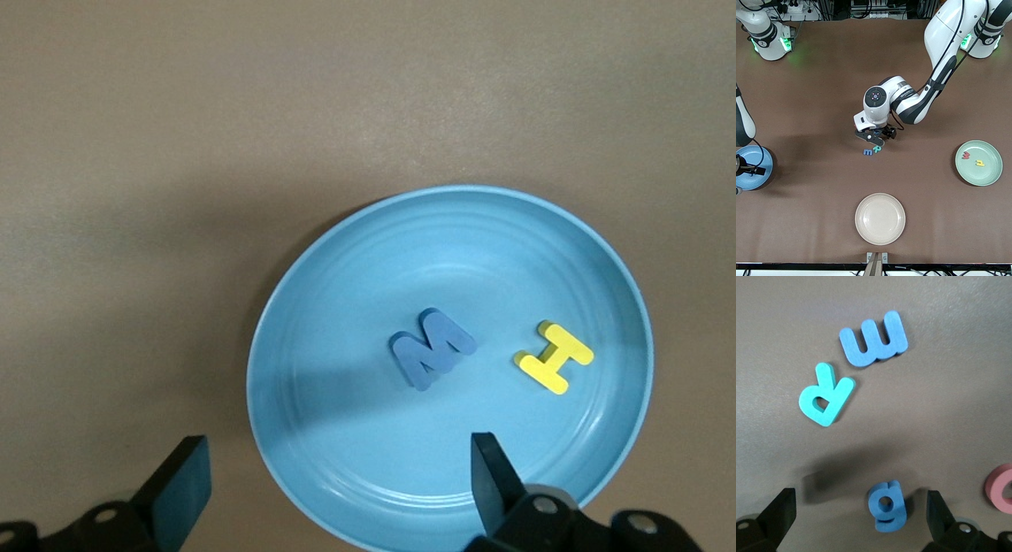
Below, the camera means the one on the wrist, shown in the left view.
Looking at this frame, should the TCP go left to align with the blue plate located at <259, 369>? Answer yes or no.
yes

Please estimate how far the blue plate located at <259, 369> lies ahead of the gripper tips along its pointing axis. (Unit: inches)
1.9

